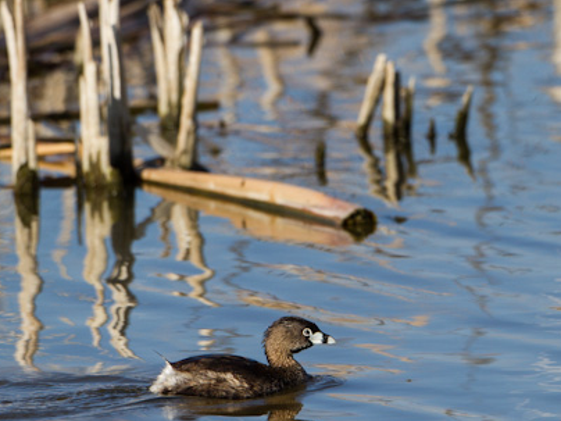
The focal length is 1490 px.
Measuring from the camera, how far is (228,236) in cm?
1106

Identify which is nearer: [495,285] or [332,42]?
[495,285]

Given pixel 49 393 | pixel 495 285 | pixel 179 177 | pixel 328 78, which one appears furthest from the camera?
pixel 328 78

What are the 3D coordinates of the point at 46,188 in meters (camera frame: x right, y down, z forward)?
(-1.91, -0.18, 12.33)

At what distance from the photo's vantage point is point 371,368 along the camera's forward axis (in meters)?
8.27

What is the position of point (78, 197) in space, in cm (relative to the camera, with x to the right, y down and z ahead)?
(-160, -10, 1199)

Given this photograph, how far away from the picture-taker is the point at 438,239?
10.7 m

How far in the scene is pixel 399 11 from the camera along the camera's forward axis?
66.1 feet

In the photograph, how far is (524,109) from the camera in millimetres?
14696

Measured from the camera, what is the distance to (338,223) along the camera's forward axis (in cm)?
1095

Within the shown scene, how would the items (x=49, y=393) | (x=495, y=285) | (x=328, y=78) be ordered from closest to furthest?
(x=49, y=393)
(x=495, y=285)
(x=328, y=78)

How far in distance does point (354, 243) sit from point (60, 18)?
7.10 m

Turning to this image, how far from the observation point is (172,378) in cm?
774

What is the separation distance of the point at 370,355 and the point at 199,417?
125cm

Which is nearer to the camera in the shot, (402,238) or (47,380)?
(47,380)

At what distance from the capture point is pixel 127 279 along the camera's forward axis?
10196mm

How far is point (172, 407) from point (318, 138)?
6.28m

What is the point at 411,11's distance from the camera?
2013 cm

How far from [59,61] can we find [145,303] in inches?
295

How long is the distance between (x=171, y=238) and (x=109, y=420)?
3.56 m

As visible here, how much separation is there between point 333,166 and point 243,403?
513cm

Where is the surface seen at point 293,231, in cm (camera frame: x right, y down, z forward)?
(10, 15, 1105)

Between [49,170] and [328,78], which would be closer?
[49,170]
